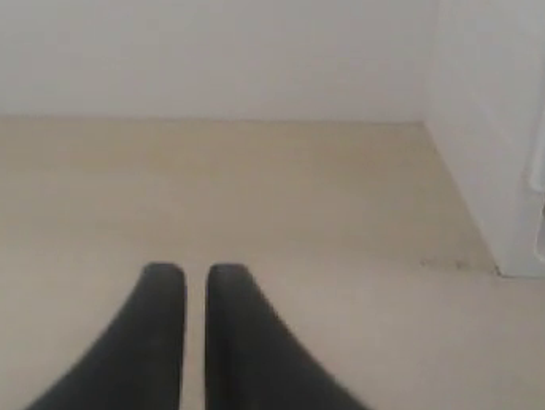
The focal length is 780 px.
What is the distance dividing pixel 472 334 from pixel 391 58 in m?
0.242

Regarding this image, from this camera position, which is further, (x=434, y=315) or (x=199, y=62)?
(x=199, y=62)

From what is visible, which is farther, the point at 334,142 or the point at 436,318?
the point at 334,142

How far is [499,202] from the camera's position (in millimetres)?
434

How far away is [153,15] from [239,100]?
3.54 inches

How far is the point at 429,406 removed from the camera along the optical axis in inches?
13.69

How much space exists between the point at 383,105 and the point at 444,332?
235 millimetres

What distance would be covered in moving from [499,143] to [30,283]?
259 mm

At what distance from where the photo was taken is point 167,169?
506 millimetres

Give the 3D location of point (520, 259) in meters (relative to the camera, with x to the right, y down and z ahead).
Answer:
(0.128, 0.028, 0.425)

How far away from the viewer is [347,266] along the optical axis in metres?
0.427

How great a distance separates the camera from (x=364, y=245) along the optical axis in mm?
444

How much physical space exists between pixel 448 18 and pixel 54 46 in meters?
0.278

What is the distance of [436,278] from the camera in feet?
1.390

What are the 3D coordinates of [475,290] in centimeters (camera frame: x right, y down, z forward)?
(10.3, 4.3, 41.9)

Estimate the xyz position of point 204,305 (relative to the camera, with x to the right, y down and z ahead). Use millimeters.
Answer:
(-9, 13, 99)

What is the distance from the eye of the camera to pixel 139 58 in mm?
560

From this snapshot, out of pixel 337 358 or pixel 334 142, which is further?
pixel 334 142

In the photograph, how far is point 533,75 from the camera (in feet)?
1.280

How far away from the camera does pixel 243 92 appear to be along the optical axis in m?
0.574

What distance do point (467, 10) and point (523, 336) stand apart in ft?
0.666
